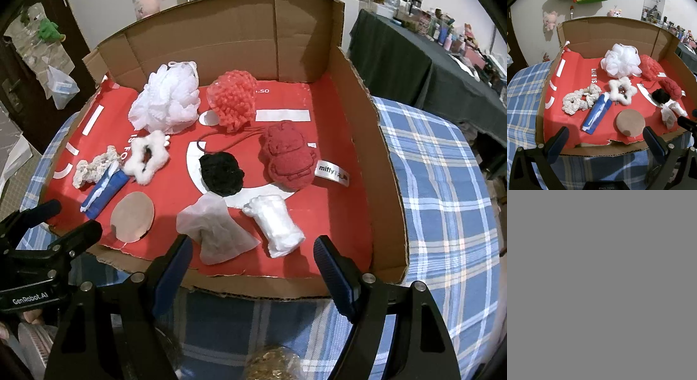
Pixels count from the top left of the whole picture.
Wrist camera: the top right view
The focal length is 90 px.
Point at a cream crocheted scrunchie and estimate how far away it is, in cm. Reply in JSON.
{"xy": [579, 100], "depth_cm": 14.4}
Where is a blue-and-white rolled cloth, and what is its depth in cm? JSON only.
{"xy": [597, 114], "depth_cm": 14.8}
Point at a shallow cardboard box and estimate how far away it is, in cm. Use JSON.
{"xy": [539, 110], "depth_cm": 10.1}
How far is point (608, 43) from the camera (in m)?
0.222
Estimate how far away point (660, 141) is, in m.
0.070
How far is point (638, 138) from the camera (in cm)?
13.9
